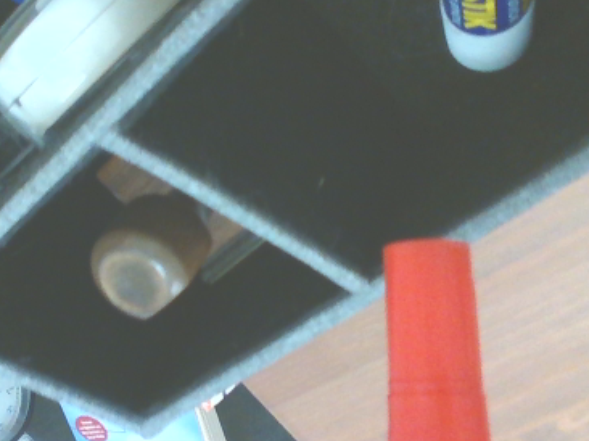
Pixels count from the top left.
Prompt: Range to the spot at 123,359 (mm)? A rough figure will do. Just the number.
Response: 257

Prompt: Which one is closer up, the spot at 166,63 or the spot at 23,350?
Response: spot at 166,63

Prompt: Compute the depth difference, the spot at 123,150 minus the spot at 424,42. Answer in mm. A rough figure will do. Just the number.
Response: -73

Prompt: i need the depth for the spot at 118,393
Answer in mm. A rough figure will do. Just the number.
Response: 251

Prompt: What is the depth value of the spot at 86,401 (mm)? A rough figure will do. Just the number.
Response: 245

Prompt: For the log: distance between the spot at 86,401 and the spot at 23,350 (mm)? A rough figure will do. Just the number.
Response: 21

